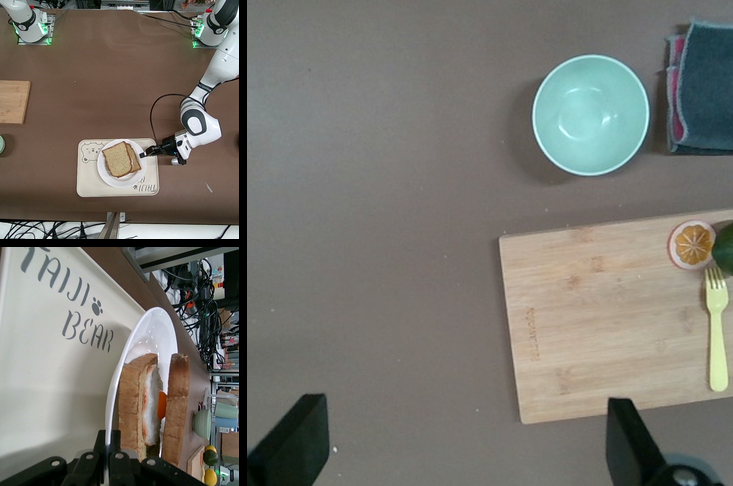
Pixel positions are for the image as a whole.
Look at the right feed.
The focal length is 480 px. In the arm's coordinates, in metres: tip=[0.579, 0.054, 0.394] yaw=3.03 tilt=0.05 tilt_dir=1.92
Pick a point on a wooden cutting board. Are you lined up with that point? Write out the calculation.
Wooden cutting board: at (622, 315)
Where the gripper would land: (483, 234)
Error right in the image ≈ 0.164 m
Error up in the image ≈ -0.099 m
Image right, in the arm's axes = (cos(yaw), sin(yaw)) = (cos(3.03), sin(3.03)) = (-0.994, 0.111)
Image up, in the arm's axes = (-sin(yaw), cos(yaw)) = (-0.111, -0.994)
Move = error right · image right + error up · image up = 0.164 · (-0.994, 0.111) + (-0.099) · (-0.111, -0.994) = (-0.152, 0.117) m
Target = tip + move = (0.579, 0.054) + (-0.152, 0.117) = (0.427, 0.171) m
Distance to move = √((-0.152)² + 0.117²) = 0.192 m
Lined up (within 0.02 m)? 0.192 ≥ 0.02, so no
